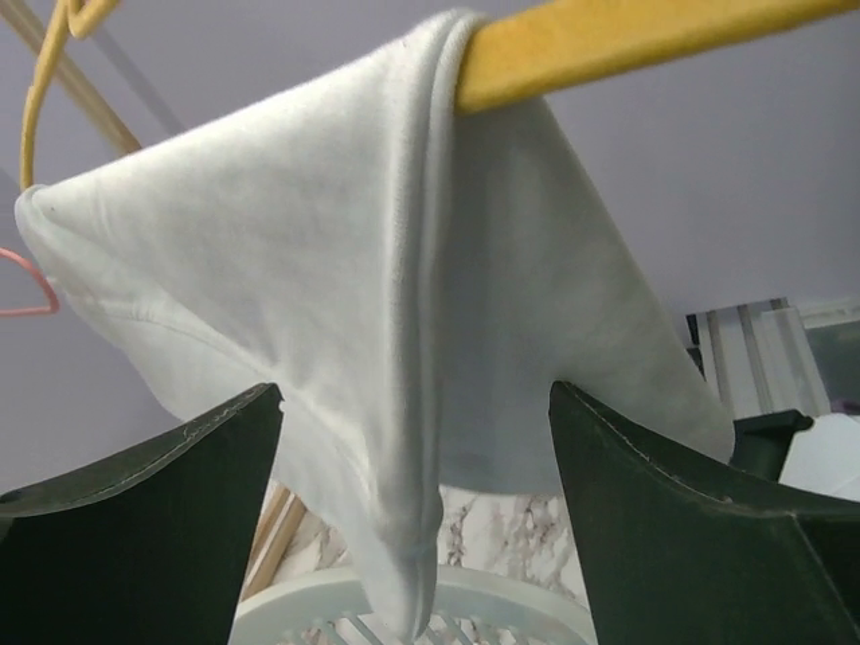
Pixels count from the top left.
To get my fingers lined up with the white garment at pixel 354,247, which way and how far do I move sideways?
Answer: 12 mm left, more or less.
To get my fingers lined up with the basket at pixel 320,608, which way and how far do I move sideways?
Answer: 62 mm left, more or less.
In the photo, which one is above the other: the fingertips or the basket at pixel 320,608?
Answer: The fingertips appear above the basket at pixel 320,608 in the photo.
